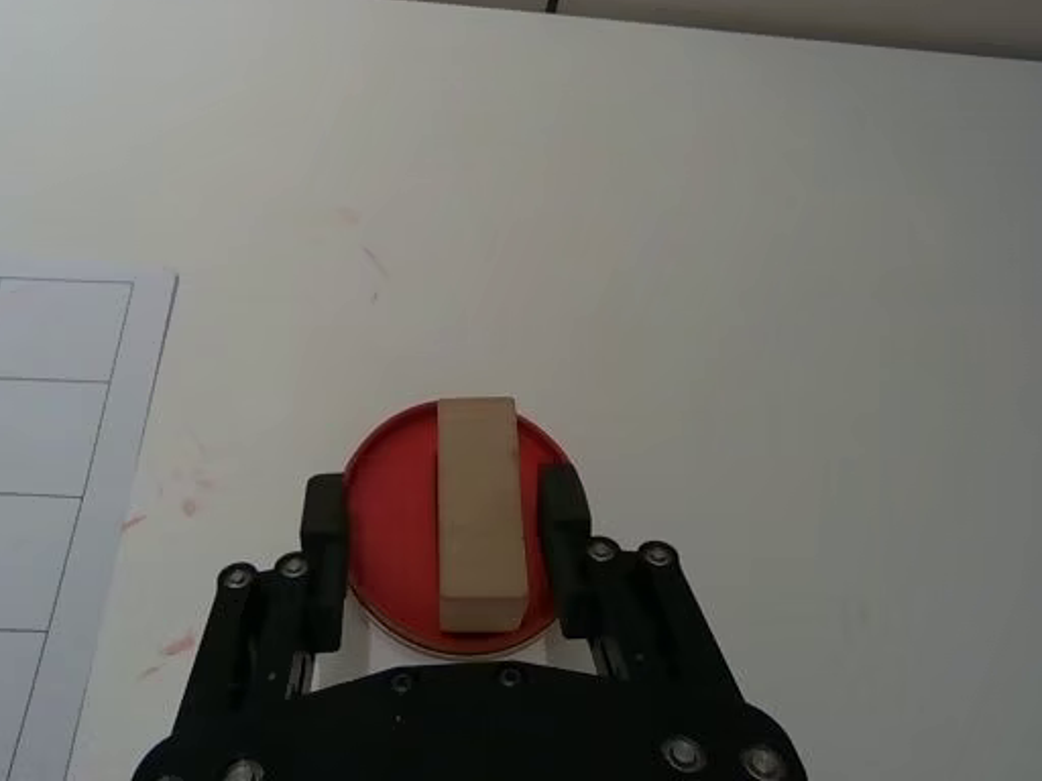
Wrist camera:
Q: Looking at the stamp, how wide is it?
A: 18 mm.
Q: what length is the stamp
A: 53 mm.
